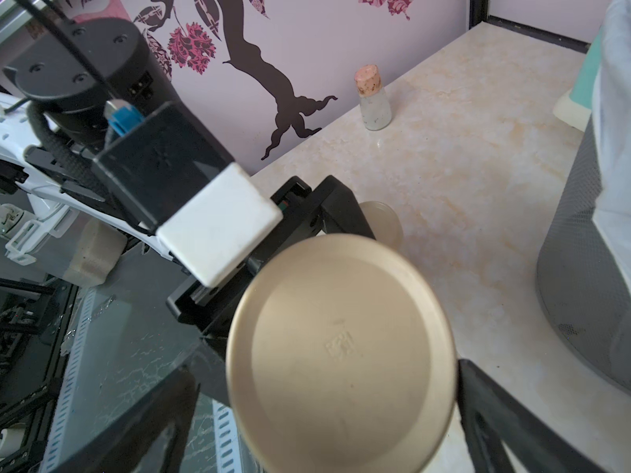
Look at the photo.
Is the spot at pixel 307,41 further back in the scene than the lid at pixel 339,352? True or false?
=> true
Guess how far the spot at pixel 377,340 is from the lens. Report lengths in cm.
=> 9.7 cm
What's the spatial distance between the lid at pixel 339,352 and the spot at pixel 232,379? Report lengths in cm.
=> 3.9 cm
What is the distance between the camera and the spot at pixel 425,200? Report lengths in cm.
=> 45.0 cm
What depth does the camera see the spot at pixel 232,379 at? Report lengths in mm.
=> 96 mm
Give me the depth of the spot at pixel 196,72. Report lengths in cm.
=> 55.6 cm
